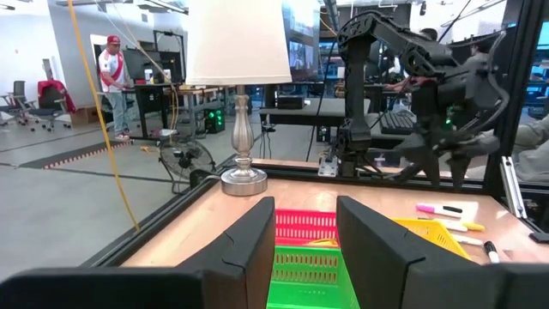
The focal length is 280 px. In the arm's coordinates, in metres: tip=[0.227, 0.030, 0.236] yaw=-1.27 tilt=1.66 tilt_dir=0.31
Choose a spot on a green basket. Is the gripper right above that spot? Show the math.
Green basket: pixel (311, 284)
Spot straight below the gripper: below the picture
Error right in the picture ≈ 0.040 m
Error up in the picture ≈ 0.248 m
Picture right, in the arm's axes = (cos(yaw), sin(yaw)) = (cos(-1.27), sin(-1.27)) = (0.296, -0.955)
Picture up, in the arm's axes = (-sin(yaw), cos(yaw)) = (0.955, 0.296)
Move = error right · picture right + error up · picture up = 0.040 · (0.296, -0.955) + 0.248 · (0.955, 0.296) = (0.249, 0.035) m
Target = tip + move = (0.227, 0.030) + (0.249, 0.035) = (0.476, 0.065) m
Distance to move = √(0.249² + 0.035²) = 0.251 m
Lined up (within 0.02 m)? 0.251 ≥ 0.02, so no
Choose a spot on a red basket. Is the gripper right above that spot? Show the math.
Red basket: pixel (305, 227)
Spot straight below the gripper: below the picture
Error right in the picture ≈ 0.042 m
Error up in the picture ≈ 0.382 m
Picture right, in the arm's axes = (cos(yaw), sin(yaw)) = (cos(-1.27), sin(-1.27)) = (0.296, -0.955)
Picture up, in the arm's axes = (-sin(yaw), cos(yaw)) = (0.955, 0.296)
Move = error right · picture right + error up · picture up = 0.042 · (0.296, -0.955) + 0.382 · (0.955, 0.296) = (0.377, 0.073) m
Target = tip + move = (0.227, 0.030) + (0.377, 0.073) = (0.604, 0.103) m
Distance to move = √(0.377² + 0.073²) = 0.384 m
Lined up (within 0.02 m)? 0.384 ≥ 0.02, so no
